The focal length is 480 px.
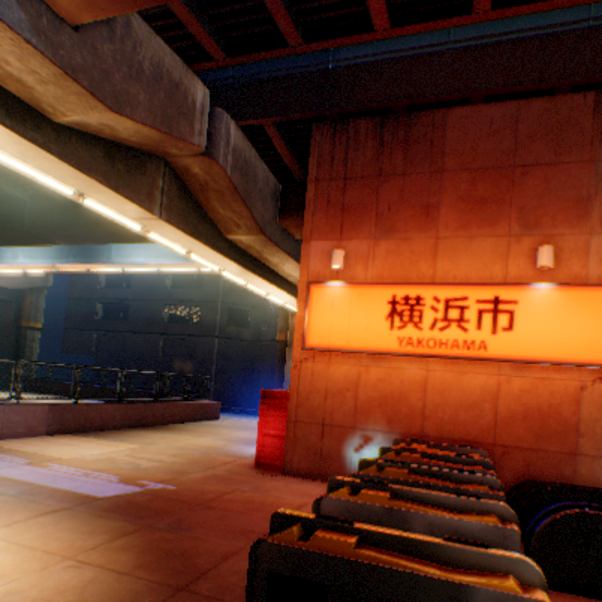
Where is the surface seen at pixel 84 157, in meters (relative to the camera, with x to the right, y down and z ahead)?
(-4.51, -2.90, 10.22)

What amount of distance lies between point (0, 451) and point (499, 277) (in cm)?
1217

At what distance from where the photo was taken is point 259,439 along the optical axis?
1190 centimetres

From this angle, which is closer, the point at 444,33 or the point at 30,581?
the point at 30,581

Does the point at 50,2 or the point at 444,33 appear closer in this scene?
the point at 50,2

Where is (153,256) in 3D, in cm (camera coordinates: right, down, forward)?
(-758, -215, 2468)

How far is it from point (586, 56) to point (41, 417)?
642 inches

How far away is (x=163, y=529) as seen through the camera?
639 cm

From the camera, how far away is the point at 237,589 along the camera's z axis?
473 centimetres

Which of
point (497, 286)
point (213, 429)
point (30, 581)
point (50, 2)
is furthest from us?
point (213, 429)

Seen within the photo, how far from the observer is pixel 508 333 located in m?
10.3

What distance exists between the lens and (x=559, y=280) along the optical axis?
10.4 m

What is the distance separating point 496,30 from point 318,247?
613 centimetres

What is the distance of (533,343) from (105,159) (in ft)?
32.6

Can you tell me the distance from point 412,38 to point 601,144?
4991 mm

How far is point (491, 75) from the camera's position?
1178 cm

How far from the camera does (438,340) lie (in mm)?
10702

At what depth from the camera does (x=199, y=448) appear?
46.0 feet

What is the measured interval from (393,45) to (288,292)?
11218 mm

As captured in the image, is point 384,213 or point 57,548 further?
point 384,213

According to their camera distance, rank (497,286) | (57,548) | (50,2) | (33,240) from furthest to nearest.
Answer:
(33,240), (497,286), (50,2), (57,548)

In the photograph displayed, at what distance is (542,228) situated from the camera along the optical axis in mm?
10702

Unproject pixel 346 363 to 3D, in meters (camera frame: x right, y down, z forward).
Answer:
(1.07, 1.53, 11.42)
